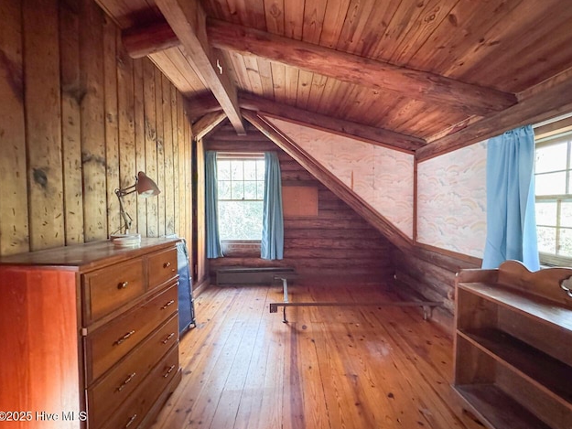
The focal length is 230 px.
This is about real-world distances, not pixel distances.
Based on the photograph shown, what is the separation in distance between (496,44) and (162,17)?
2.16m

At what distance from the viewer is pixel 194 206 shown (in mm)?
3482

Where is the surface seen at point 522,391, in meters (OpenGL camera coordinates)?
(1.40, -1.05, -1.36)

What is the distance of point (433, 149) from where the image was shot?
2.47m

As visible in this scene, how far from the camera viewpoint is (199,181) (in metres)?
3.59

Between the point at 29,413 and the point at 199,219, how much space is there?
108 inches

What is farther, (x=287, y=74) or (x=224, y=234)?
(x=224, y=234)

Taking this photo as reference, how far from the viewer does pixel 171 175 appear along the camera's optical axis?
2634 mm

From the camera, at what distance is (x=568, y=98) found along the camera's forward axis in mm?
1332

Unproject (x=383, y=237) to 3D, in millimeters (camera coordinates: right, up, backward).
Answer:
(1681, -398, -3999)

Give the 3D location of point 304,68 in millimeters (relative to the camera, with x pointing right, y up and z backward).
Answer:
(136, 1086, -1726)

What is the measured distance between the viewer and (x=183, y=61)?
7.21ft

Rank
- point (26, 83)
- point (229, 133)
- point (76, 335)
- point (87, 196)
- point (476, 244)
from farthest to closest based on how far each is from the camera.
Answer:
point (229, 133) → point (476, 244) → point (87, 196) → point (26, 83) → point (76, 335)

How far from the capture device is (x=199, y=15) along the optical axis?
4.81ft

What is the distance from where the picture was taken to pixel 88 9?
1464 mm

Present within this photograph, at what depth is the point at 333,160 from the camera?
2.82m

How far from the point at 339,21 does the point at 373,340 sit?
2510 millimetres

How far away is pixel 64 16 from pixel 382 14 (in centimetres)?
176

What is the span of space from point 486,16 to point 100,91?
7.46 ft

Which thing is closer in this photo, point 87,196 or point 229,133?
point 87,196

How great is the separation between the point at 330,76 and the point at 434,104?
1000 mm

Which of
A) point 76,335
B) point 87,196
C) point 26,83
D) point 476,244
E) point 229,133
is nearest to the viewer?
point 76,335

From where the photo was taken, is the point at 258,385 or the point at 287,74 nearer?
the point at 258,385
